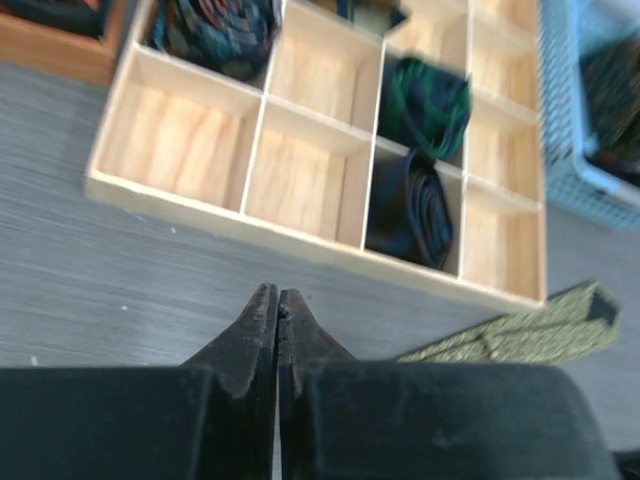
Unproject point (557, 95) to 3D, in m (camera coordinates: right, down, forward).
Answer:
(0.279, -0.170, 0.557)

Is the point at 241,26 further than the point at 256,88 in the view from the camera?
No

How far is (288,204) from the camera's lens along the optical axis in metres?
0.413

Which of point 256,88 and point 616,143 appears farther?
point 616,143

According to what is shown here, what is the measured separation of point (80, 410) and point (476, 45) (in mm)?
638

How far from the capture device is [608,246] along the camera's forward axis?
631mm

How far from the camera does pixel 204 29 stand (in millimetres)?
348

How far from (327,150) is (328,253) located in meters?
0.116

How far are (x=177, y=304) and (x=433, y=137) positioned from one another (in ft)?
0.949

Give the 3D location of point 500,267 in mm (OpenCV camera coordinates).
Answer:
(199, 31, 520)

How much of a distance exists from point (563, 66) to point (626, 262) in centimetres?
28.1

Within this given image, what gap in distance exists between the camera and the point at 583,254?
0.604m

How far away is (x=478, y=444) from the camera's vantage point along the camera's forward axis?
1.24 inches

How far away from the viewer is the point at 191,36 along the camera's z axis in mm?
358

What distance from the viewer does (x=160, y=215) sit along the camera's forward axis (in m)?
0.349

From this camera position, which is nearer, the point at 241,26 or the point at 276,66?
the point at 241,26

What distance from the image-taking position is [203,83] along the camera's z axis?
1.192 ft

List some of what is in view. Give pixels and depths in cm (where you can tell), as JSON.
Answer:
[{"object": "wooden tray", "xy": [258, 223], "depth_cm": 34.4}, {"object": "black-brown tie", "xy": [619, 101]}, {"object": "blue basket", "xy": [573, 183], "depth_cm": 53.6}, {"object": "dark green tie", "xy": [427, 89]}]
